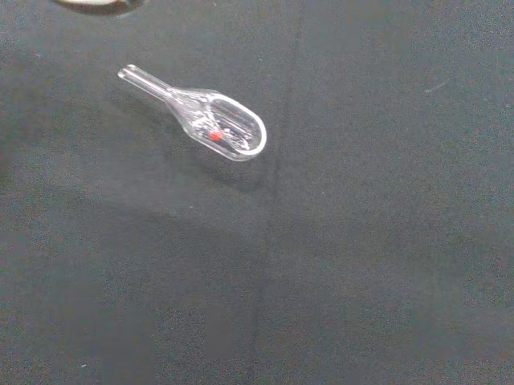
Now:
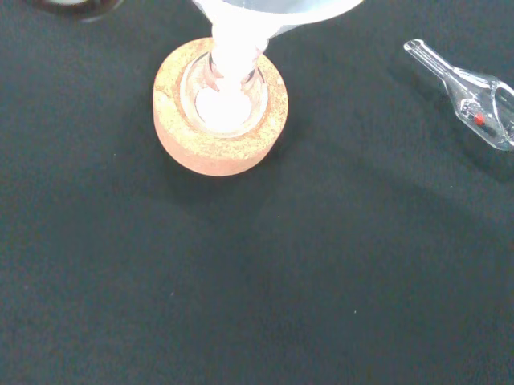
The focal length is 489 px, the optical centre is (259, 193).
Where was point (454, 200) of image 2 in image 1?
[196, 219]
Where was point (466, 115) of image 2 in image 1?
[199, 134]
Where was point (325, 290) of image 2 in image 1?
[44, 351]
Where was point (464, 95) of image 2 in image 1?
[192, 114]
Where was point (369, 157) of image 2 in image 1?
[93, 192]
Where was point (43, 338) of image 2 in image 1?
out of view
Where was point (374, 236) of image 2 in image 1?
[104, 275]
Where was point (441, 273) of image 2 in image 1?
[187, 300]
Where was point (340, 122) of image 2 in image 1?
[55, 159]
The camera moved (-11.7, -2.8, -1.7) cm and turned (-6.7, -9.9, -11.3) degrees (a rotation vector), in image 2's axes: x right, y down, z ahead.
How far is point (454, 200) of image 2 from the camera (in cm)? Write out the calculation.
In image 1: (196, 219)
Lens distortion: small
Without the rotation = (196, 219) rotated by (6.7, 9.9, 11.3) degrees = (282, 158)
Disparity in x = 282 − 454 = -172 px
Pixels from centre = 282 − 259 = 23 px
Depth = (focal length × move right − pixels from centre × move ahead) ÷ disparity = (489 × (-11.7) − 23 × (-1.7)) ÷ (-172) = (-5721.3 − (-39.1)) ÷ (-172) = -5682.2 ÷ (-172) = 33.0 cm
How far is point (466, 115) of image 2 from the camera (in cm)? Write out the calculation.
In image 1: (199, 134)
Lens distortion: small
Without the rotation = (199, 134) rotated by (6.7, 9.9, 11.3) degrees = (302, 73)
Disparity in x = 302 − 466 = -164 px
Pixels from centre = 302 − 259 = 43 px
Depth = (focal length × move right − pixels from centre × move ahead) ÷ disparity = (489 × (-11.7) − 43 × (-1.7)) ÷ (-164) = (-5721.3 − (-73.1)) ÷ (-164) = -5648.2 ÷ (-164) = 34.4 cm
